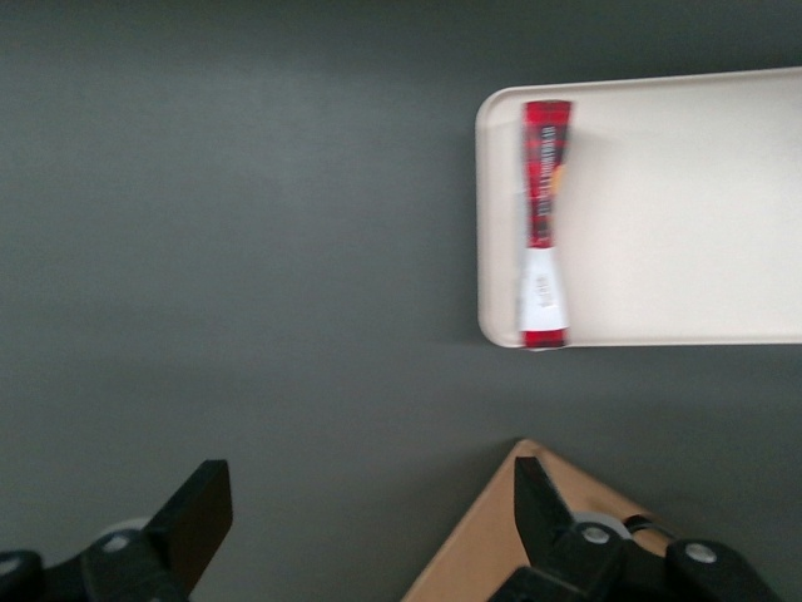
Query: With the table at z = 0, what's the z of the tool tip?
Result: The tips are 378 mm up.
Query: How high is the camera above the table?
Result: It's 527 mm up.
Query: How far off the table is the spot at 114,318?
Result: It's 0 mm up.
